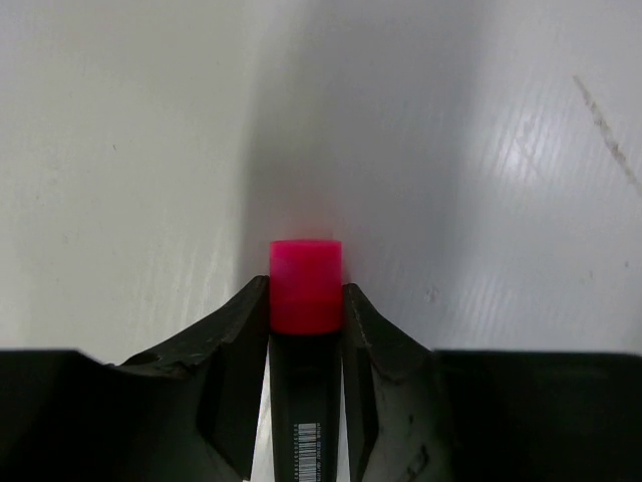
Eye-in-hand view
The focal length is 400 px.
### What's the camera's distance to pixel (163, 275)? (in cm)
About 15.4 cm.

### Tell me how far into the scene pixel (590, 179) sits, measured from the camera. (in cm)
Its depth is about 14.6 cm.

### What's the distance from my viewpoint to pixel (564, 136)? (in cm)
About 14.4 cm.

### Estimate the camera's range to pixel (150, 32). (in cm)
14.2 cm, roughly.

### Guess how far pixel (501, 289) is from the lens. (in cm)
The camera is 15.1 cm from pixel (501, 289).

